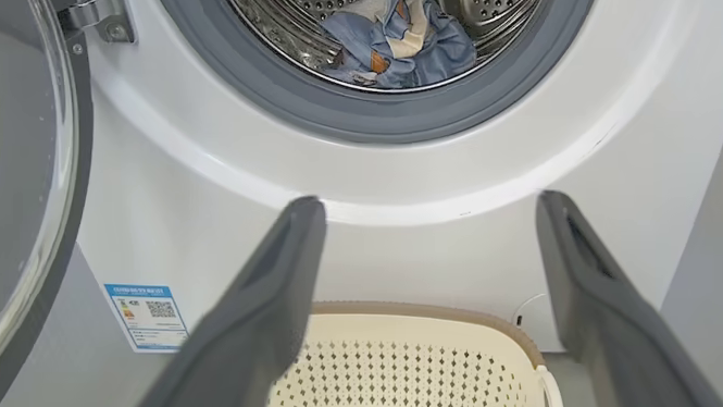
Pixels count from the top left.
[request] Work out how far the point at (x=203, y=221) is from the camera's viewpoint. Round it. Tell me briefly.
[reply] 52 cm, roughly.
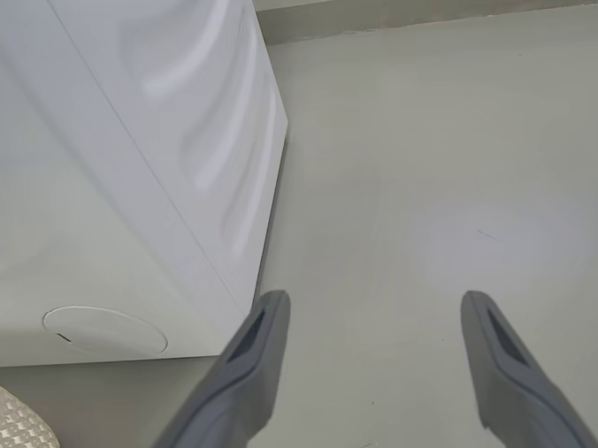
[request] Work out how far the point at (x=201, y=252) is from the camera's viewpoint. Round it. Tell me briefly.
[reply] 40 cm, roughly.
